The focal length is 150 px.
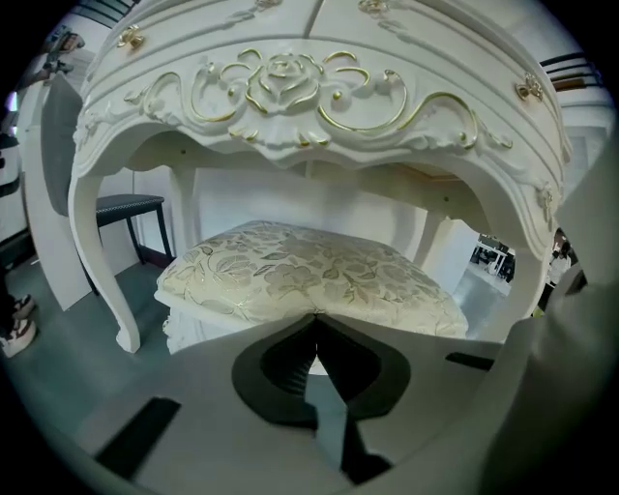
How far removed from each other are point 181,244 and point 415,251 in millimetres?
951

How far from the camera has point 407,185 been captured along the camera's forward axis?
16.19 inches

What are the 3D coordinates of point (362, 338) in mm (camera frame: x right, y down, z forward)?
(27, 50, 68)

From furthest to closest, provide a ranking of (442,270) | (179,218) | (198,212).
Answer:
(442,270)
(198,212)
(179,218)

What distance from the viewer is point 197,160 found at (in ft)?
1.33

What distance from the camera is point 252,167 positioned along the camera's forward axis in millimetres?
448

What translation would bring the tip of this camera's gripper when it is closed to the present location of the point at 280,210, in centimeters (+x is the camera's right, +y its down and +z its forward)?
(-11.6, -17.8, 39.2)

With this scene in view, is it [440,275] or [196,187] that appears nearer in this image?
[196,187]

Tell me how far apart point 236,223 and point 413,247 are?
71.6 centimetres

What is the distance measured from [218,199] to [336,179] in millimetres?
441

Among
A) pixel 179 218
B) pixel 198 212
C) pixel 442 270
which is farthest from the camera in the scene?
pixel 442 270

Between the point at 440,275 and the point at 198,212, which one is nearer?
the point at 198,212

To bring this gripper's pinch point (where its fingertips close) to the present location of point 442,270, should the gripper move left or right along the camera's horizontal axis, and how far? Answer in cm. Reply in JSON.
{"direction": "right", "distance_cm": 62.9}

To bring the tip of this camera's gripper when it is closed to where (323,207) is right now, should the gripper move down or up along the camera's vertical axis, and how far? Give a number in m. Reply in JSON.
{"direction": "up", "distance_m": 0.186}

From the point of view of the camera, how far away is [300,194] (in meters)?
0.48

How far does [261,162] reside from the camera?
0.44 meters

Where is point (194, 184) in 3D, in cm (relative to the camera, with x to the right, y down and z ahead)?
(-45.3, -23.9, 45.6)

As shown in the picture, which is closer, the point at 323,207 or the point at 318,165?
the point at 318,165

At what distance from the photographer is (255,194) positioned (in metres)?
0.48

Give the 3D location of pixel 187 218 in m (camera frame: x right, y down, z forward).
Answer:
(-0.478, -0.102, 0.458)

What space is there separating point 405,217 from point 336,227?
275mm

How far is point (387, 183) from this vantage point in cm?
43.2

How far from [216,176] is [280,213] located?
28.4 cm

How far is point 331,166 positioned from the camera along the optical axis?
43.8 centimetres

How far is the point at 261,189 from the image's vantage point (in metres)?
0.48

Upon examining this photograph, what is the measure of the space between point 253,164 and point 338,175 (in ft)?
0.94

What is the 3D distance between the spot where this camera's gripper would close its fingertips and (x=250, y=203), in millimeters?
493
